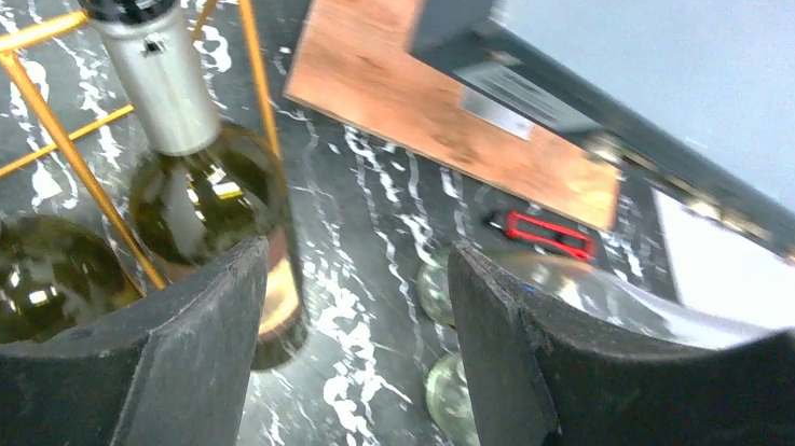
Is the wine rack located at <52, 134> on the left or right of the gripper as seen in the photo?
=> left
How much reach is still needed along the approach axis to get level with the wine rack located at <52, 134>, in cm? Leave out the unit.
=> 4.1
